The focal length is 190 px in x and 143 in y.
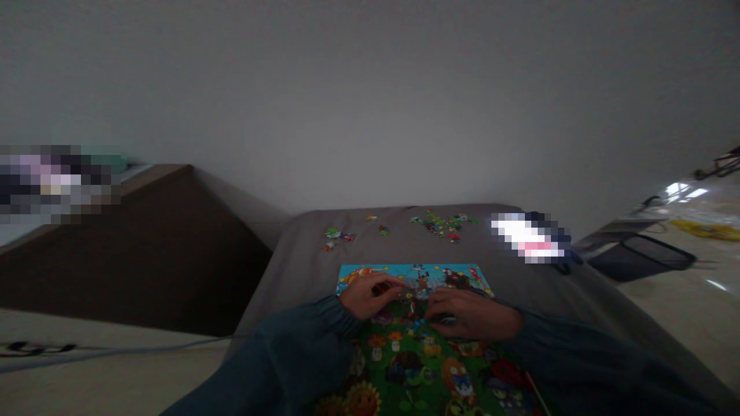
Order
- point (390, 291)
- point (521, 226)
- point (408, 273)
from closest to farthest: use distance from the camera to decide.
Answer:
point (390, 291) → point (408, 273) → point (521, 226)

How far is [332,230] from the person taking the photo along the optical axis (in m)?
0.503

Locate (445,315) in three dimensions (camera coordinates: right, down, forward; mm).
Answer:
(119, 244, 317)

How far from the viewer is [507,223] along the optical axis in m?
0.481

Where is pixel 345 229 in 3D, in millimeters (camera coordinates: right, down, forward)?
(-83, 76, 505)

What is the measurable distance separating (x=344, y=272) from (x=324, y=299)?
106mm

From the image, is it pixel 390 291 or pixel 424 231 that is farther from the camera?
pixel 424 231

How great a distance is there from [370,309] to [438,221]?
0.350 m

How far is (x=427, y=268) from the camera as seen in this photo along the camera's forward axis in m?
0.404

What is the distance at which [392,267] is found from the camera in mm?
408

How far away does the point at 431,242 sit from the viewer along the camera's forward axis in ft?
1.523

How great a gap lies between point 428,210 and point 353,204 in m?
0.238

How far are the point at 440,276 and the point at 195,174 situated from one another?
26.38 inches

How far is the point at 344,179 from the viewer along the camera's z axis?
0.612m

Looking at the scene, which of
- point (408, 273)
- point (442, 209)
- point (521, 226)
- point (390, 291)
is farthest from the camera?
point (442, 209)

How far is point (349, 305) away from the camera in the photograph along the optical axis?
0.271m

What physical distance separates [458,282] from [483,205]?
349 mm

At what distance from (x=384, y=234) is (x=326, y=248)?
0.497 feet

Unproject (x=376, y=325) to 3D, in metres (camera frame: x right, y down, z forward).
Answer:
(0.002, 0.261, 0.310)

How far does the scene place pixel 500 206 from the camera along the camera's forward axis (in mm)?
582

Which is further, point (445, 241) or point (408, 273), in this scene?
point (445, 241)

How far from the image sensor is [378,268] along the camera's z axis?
1.339 ft
